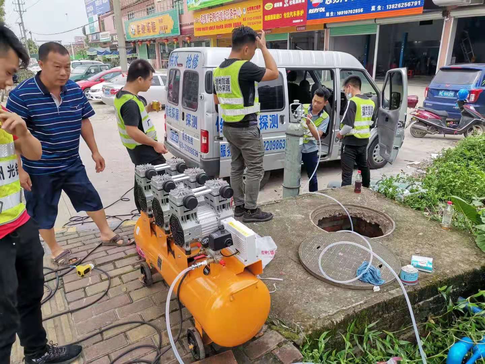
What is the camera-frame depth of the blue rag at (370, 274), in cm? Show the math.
Edge pixels: (358, 267), (382, 284)
True span parallel to the image plane ~ 24.4 cm
Apparent span = sqrt((382 - 358)**2 + (284 - 267)**2) = 29 px
Focal length ~ 330 px
Depth = focal length * true span / apparent span = 330 * 24.4 / 29 = 277.7 cm
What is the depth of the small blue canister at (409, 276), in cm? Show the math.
Edge pixels: (409, 264), (409, 285)
True span parallel to the image plane ~ 16.5 cm
Apparent span = 285 - 264 = 21 px
Depth = focal length * true span / apparent span = 330 * 16.5 / 21 = 259.3 cm
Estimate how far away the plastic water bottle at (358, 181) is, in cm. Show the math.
Edge pixels: (359, 170), (357, 193)
True span parallel to the image plane ~ 31.2 cm
Apparent span = sqrt((359 - 357)**2 + (193 - 170)**2) = 23 px
Depth = focal length * true span / apparent span = 330 * 31.2 / 23 = 447.7 cm
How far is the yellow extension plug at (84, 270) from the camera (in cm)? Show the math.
Edge pixels: (75, 267), (93, 267)
True span parallel to the image plane ~ 16.7 cm
Apparent span = 93 - 75 = 18 px
Depth = focal length * true span / apparent span = 330 * 16.7 / 18 = 306.2 cm
